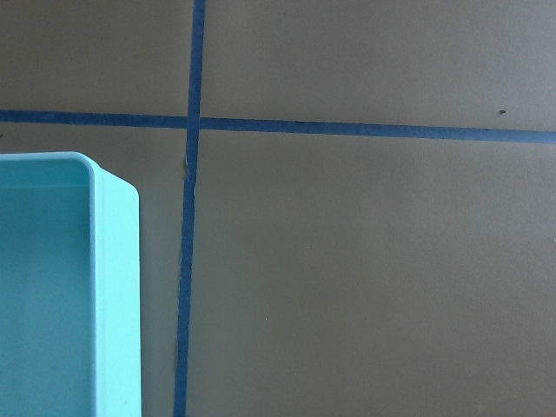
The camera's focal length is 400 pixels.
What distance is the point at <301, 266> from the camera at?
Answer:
The camera is 339 millimeters from the point at <301, 266>.
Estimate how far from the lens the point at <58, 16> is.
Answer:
Close to 343 millimeters.
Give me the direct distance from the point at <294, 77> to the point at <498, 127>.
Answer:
That's roughly 180 millimeters.
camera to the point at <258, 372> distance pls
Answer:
336 millimeters from the camera.
